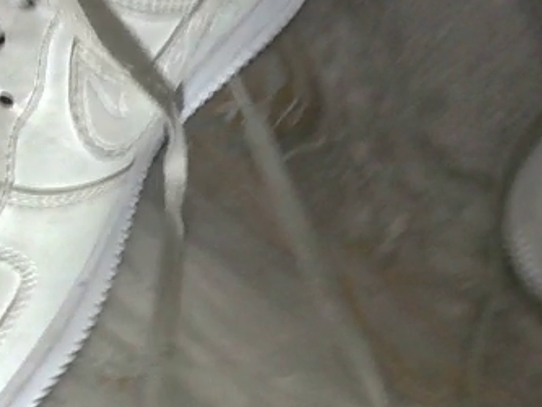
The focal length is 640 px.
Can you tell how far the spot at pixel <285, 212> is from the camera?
238 mm
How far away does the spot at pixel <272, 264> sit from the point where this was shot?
232 mm
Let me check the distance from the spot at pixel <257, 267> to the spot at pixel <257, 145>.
48 mm
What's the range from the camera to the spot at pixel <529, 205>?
211 mm
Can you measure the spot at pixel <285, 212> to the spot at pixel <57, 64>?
104 mm
